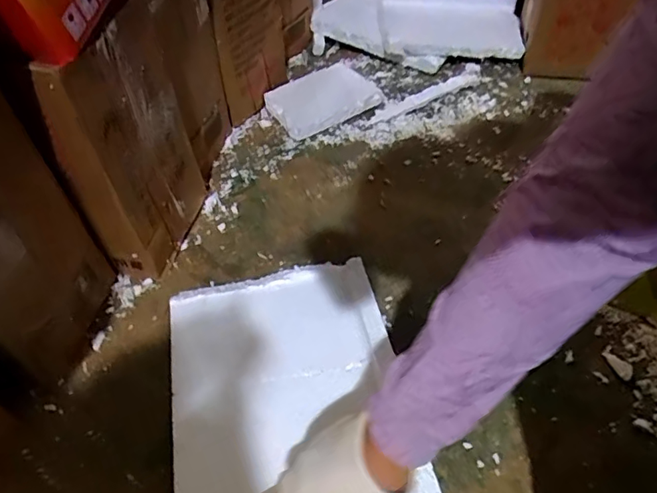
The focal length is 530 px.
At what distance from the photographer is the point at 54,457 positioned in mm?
522

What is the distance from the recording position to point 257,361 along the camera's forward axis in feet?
1.802

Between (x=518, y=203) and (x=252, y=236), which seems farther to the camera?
(x=252, y=236)

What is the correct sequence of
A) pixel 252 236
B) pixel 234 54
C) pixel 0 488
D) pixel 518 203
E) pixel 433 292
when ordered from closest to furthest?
pixel 518 203
pixel 0 488
pixel 433 292
pixel 252 236
pixel 234 54

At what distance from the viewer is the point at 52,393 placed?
543 millimetres

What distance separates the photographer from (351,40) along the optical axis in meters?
0.999

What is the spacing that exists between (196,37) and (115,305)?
1.223 feet

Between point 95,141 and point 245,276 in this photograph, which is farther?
point 245,276

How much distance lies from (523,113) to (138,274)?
0.674 m

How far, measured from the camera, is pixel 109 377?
1.886 ft

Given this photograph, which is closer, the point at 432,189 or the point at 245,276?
the point at 245,276

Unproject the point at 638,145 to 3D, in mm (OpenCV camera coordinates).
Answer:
(144, -47, 244)

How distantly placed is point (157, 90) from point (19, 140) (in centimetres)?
18.1

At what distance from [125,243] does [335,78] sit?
0.518 metres

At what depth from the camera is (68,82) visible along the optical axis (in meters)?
0.452

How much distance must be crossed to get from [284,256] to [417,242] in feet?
0.583

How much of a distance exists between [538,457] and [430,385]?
10.65 inches

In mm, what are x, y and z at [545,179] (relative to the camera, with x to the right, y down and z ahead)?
(118, -37, 285)

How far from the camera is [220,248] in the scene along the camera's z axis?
0.707 m

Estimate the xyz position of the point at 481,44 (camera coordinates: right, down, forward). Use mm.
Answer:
(292, -387, 1004)

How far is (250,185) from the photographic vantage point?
0.790 m

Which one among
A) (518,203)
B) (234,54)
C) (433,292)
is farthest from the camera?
(234,54)

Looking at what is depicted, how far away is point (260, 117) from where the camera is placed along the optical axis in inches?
35.45
